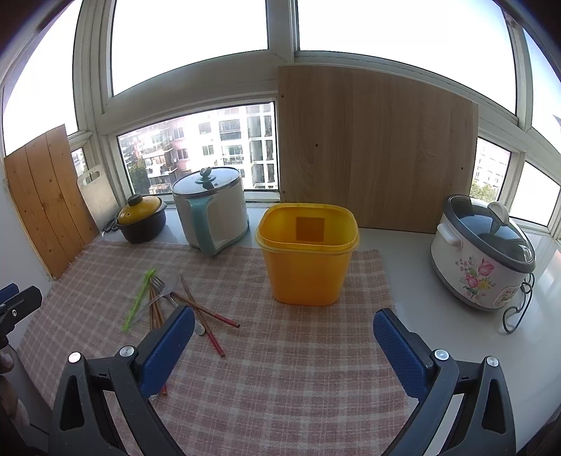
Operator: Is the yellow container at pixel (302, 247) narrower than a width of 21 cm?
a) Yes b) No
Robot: a) Yes
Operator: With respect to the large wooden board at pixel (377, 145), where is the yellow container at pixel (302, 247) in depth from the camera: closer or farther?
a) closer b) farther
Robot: a) closer
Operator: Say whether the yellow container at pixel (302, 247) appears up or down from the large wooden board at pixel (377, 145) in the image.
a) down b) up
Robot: a) down
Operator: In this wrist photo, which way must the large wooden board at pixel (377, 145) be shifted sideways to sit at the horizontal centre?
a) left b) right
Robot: a) left
